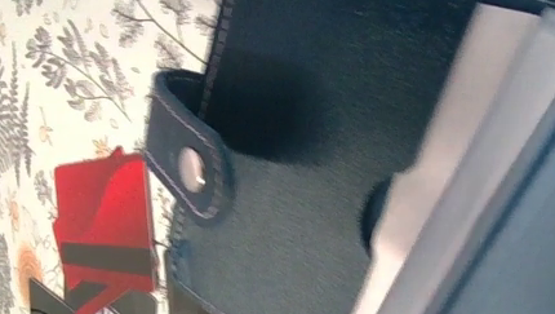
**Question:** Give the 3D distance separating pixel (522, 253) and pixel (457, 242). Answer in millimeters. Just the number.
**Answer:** 12

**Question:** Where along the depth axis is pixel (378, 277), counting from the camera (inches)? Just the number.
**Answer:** 5

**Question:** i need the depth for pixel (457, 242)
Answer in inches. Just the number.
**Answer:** 4

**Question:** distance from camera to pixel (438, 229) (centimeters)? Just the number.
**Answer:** 10

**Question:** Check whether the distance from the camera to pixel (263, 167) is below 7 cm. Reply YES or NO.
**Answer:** NO

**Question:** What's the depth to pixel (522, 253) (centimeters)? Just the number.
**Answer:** 10

